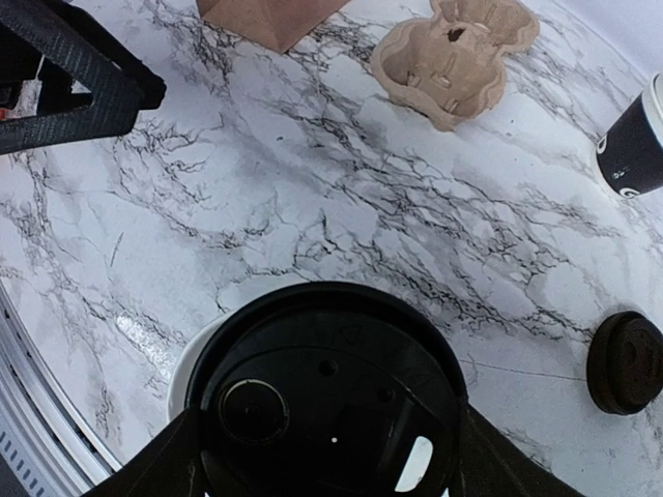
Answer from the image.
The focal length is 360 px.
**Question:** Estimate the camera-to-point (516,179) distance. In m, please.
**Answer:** Approximately 0.27 m

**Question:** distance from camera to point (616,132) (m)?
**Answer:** Approximately 0.23 m

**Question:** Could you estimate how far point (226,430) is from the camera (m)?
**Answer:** Approximately 0.08 m

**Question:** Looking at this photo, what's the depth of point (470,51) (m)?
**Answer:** Approximately 0.26 m

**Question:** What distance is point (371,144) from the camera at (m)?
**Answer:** Approximately 0.28 m

